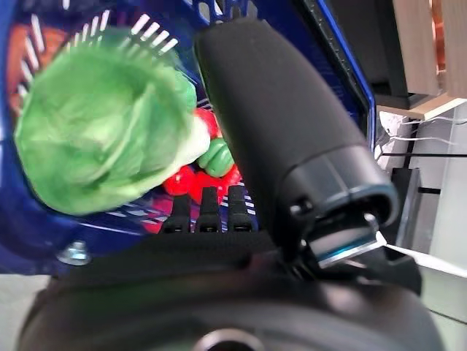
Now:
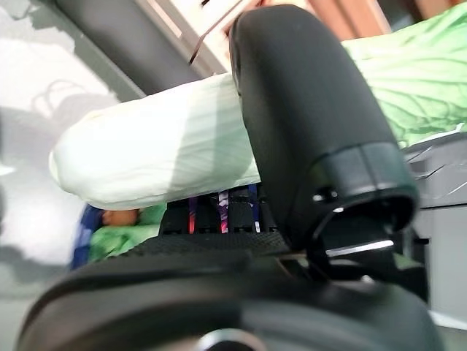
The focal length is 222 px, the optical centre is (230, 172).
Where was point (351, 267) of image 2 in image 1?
on the gripper
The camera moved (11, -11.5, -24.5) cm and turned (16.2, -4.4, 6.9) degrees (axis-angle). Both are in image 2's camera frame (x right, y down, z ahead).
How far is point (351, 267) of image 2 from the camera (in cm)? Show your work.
Same point in image 1: it moves with the camera, so can't triangulate
Depth ≈ 5.4 cm
